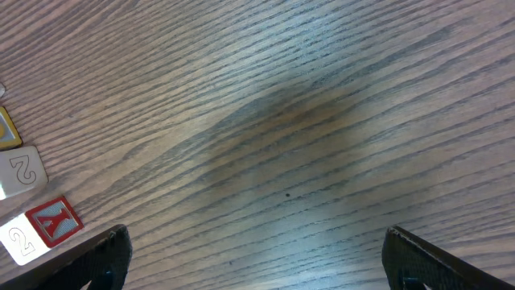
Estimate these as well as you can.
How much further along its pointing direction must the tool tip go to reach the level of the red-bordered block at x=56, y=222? 0.070 meters
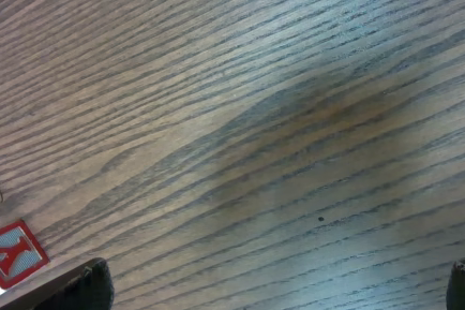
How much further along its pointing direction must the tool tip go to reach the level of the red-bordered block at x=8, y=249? 0.070 meters
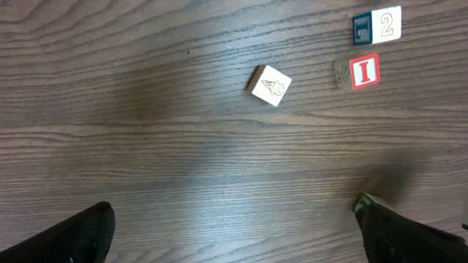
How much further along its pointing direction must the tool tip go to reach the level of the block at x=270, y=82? 0.153 meters
